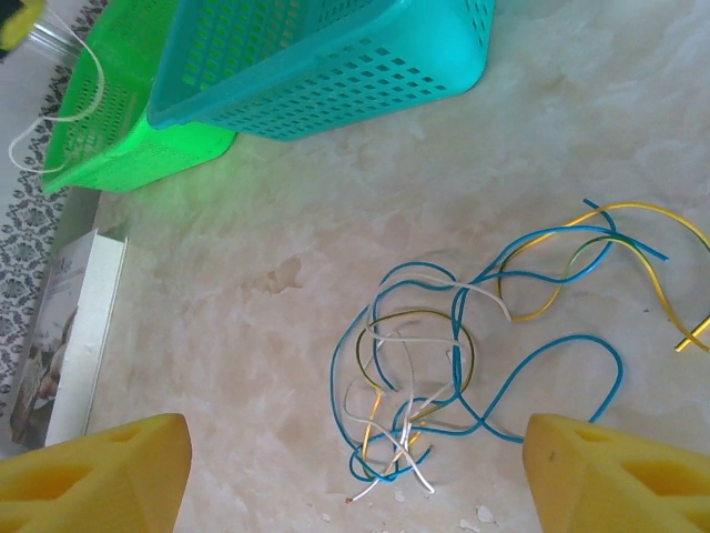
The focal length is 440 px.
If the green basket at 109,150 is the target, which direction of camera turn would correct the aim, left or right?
Left
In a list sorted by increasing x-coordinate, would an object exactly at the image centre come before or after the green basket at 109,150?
After
